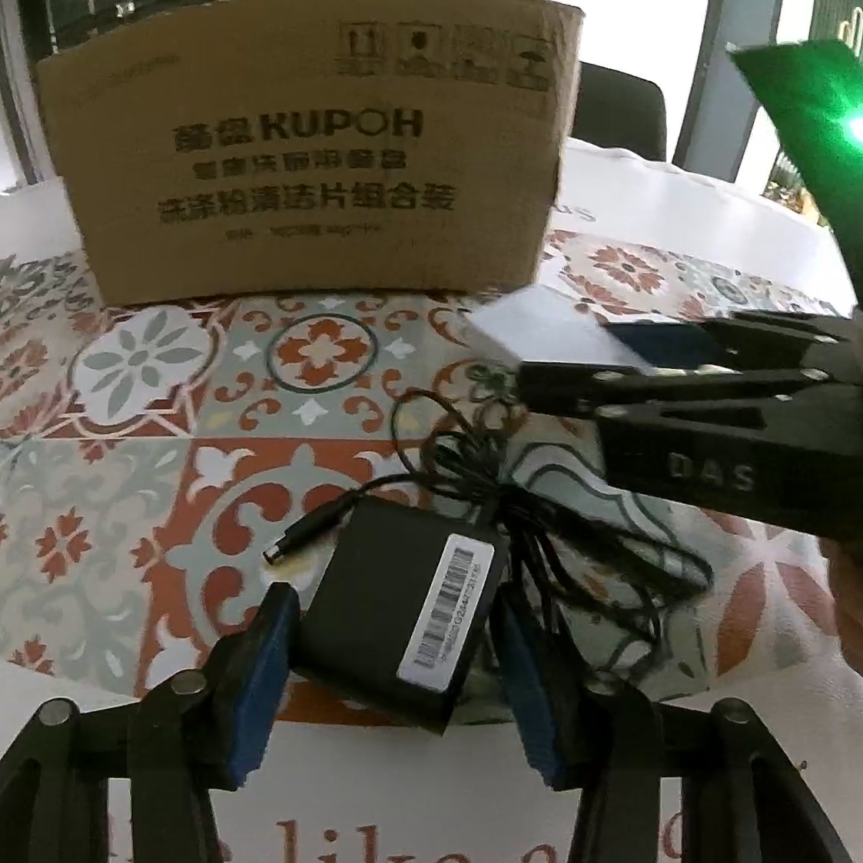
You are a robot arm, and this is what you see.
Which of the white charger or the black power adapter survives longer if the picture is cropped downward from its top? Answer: the black power adapter
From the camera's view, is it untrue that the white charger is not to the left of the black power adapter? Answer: no
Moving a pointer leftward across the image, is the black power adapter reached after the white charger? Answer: yes
